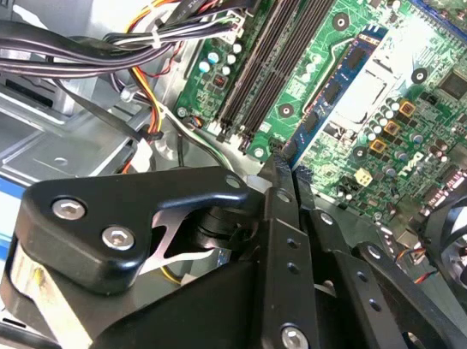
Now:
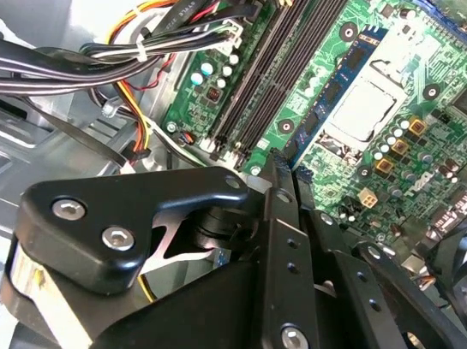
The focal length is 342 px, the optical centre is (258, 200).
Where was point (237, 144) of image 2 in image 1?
[242, 128]
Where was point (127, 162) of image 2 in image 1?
[143, 139]
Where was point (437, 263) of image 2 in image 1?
[427, 234]
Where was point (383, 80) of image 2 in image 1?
[374, 66]
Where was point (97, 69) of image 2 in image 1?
[118, 55]
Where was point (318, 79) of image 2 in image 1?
[314, 66]
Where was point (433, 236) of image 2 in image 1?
[426, 214]
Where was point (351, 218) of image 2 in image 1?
[349, 197]
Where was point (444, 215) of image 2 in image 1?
[437, 193]
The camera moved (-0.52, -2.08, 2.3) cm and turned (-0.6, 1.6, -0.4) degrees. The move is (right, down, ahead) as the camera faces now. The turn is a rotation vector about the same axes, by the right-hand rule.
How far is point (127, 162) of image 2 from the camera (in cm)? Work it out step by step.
Same point in image 1: (143, 139)
Lens distortion: small
Corrected for the turn = (143, 139) rotated by (0.6, -1.6, 0.4) degrees = (132, 134)
Disparity in y = 134 - 162 = -28 px
Pixels from centre = 134 - 200 = -66 px
Depth = (focal length * move down - pixels from centre * move ahead) / disparity = (342 * (-2.08) - (-66) * 2.3) / (-28) = (-711.36 - (-151.8)) / (-28) = -559.56 / (-28) = 20.0 cm
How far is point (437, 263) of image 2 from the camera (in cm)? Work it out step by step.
Same point in image 1: (427, 234)
Lens distortion: small
Corrected for the turn = (427, 234) rotated by (0.6, -1.6, 0.4) degrees = (415, 231)
Disparity in y = 231 - 263 = -32 px
Pixels from centre = 231 - 200 = 31 px
Depth = (focal length * move down - pixels from centre * move ahead) / disparity = (342 * (-2.08) - 31 * 2.3) / (-32) = (-711.36 - 71.3) / (-32) = -782.66 / (-32) = 24.5 cm
